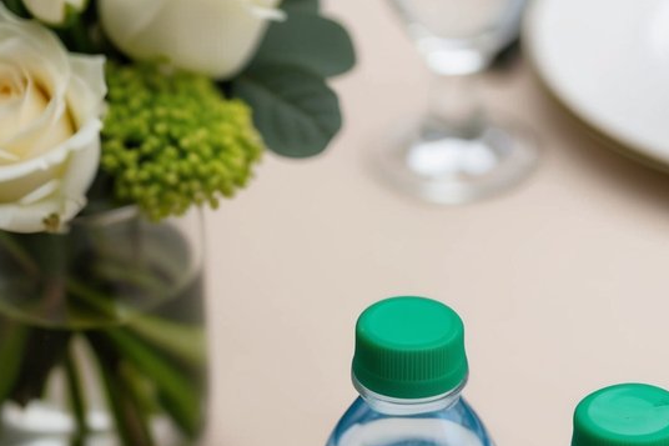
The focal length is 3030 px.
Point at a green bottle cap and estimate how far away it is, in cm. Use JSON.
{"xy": [410, 349], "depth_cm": 97.0}
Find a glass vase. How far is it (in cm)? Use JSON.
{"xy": [86, 351], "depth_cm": 110.2}
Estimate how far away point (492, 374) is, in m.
1.188
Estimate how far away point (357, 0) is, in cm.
144.1
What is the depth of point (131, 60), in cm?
105.4
